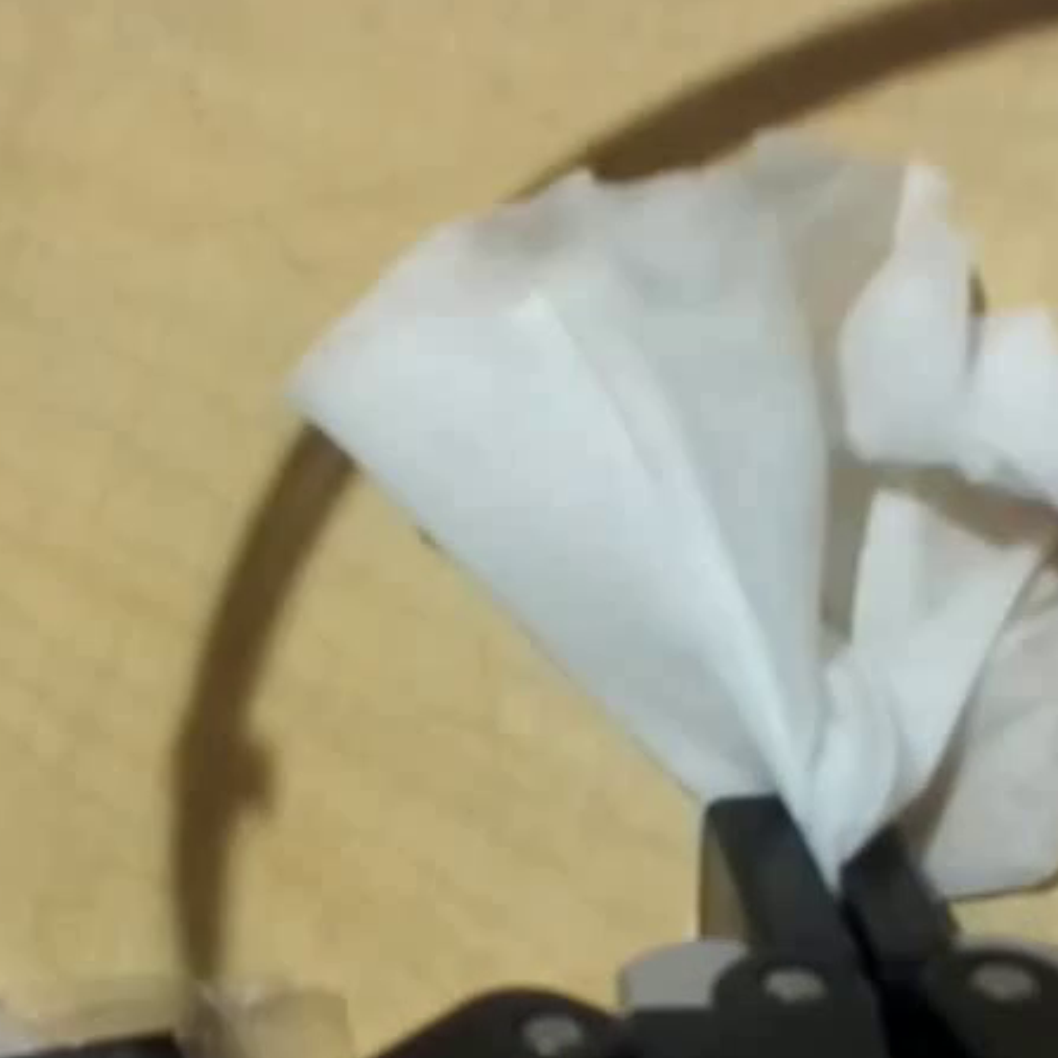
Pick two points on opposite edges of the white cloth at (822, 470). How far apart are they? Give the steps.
Actual size ≈ 5.1 cm
Edges: (597, 699), (979, 311)
Size in the image = sqrt((979 - 597)^2 + (699 - 311)^2) = 544 px
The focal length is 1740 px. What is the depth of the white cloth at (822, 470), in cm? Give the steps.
Distance from the camera = focal length * actual size / size in the image = 1740 * 5.1 / 544 = 16.3 cm
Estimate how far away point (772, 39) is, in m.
0.191
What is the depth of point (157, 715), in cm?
23.2
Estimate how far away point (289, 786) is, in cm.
21.9
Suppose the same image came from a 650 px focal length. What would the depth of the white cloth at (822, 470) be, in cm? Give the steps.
Distance from the camera = focal length * actual size / size in the image = 650 * 5.1 / 544 = 6.1 cm
